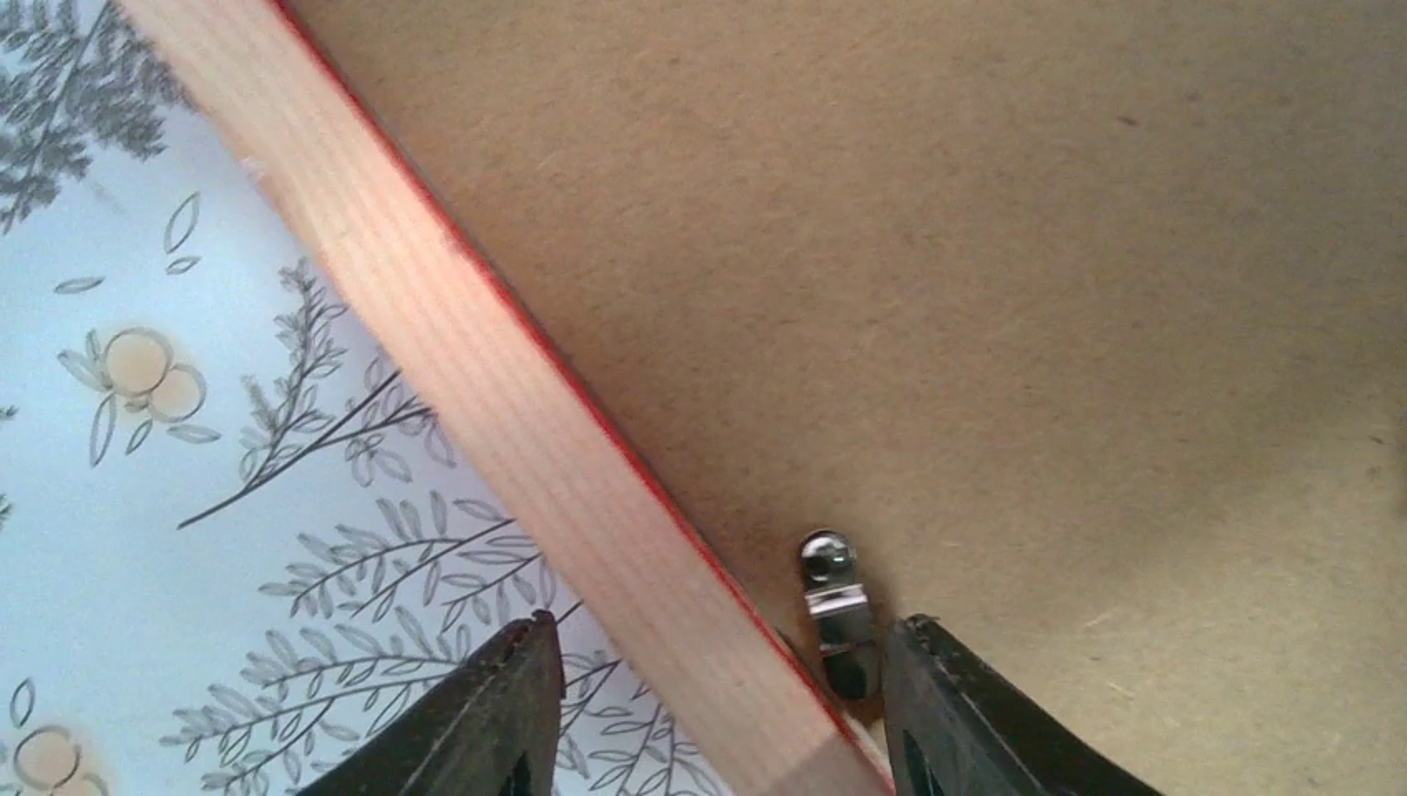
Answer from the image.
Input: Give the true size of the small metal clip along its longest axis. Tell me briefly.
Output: Somewhere around 0.024 metres.
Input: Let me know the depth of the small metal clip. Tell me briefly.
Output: Roughly 0.098 metres.
